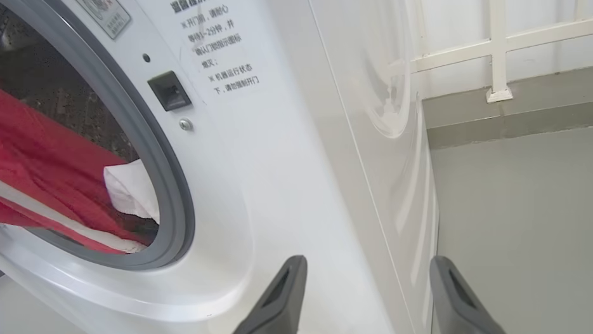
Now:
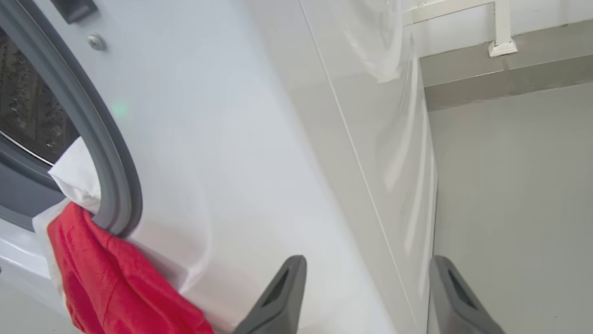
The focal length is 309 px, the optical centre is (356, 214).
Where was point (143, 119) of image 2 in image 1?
[210, 177]
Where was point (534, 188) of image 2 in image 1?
[529, 225]
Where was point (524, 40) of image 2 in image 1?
[519, 88]
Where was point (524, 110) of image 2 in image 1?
[519, 151]
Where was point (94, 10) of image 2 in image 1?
[189, 103]
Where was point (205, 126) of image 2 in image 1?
[265, 188]
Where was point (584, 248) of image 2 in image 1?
[574, 282]
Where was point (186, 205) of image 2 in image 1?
[231, 241]
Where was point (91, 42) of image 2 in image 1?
[181, 124]
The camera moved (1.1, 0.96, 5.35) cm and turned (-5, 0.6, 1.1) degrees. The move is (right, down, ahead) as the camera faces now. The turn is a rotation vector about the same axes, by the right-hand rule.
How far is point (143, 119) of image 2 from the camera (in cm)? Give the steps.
Match in image 1: (210, 177)
Lens distortion: small
Corrected for the turn = (210, 177) rotated by (5, -0.6, -1.1) degrees = (203, 152)
Shift in x = 203 - 143 = 60 px
Pixels from centre = 203 - 356 = -153 px
Depth = (focal length * move right - pixels from centre * move ahead) / shift = (309 * 1.1 - (-153) * 5.35) / 60 = (339.9 - (-818.55)) / 60 = 1158.45 / 60 = 19.3 cm
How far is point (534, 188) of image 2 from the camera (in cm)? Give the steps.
Match in image 1: (529, 225)
Lens distortion: small
Corrected for the turn = (529, 225) rotated by (5, -0.6, -1.1) degrees = (525, 195)
Shift in x = 525 - 534 = -9 px, too small to triangulate
Estimated depth ~ 57.5 cm
